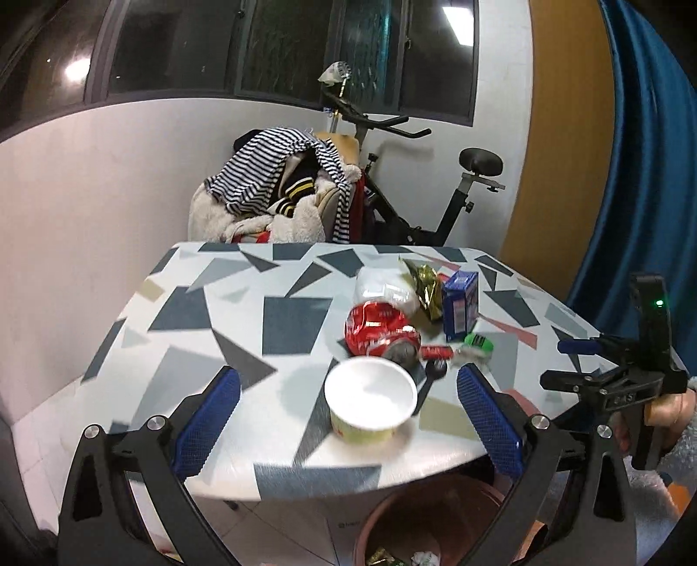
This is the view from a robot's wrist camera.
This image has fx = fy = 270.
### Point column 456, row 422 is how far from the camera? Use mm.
257 millimeters

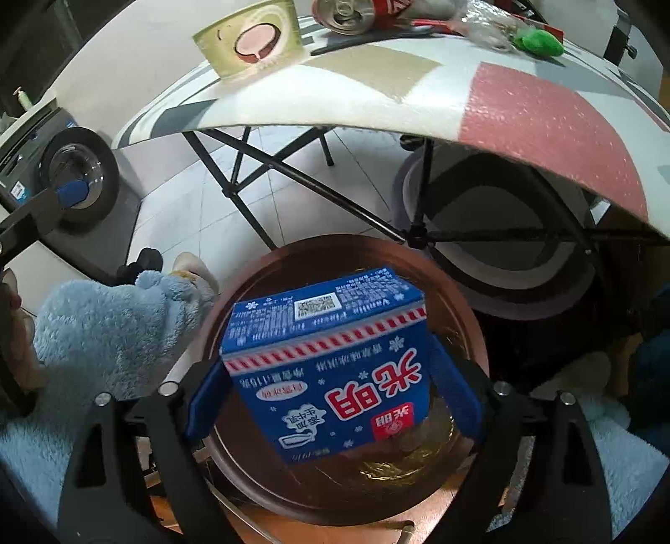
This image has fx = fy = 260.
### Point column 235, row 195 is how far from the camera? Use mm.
480 millimeters

